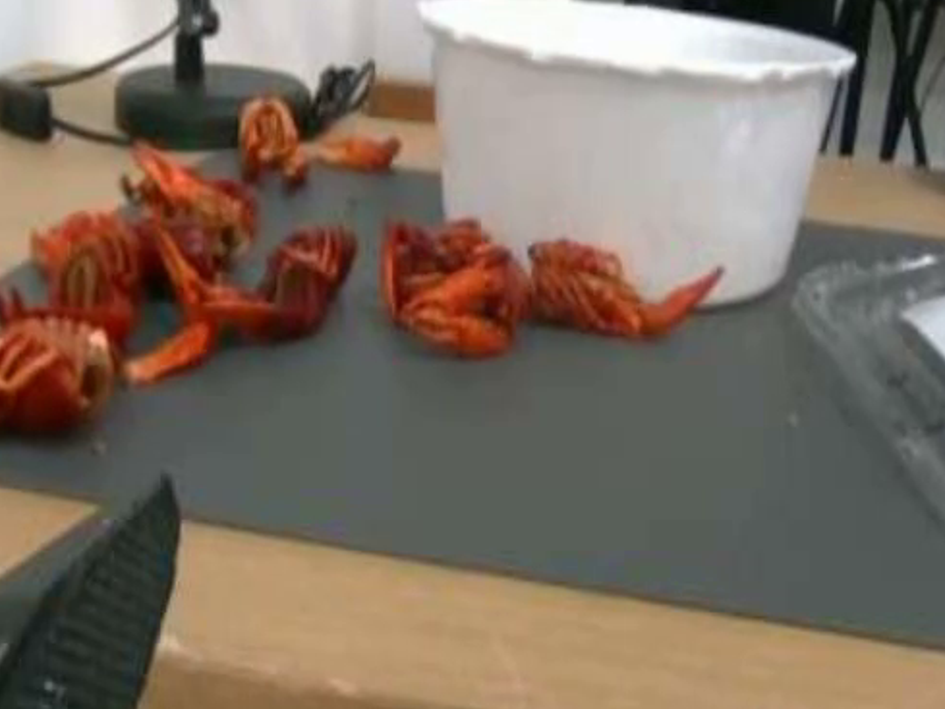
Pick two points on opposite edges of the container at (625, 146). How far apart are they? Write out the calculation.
Real span ≈ 18.0 cm
Endpoints: (438, 113), (809, 180)
Apparent span = √((809 - 438)² + (180 - 113)²) = 377 px
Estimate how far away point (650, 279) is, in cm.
43.6
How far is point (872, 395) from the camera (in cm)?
36.1
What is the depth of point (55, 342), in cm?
29.7
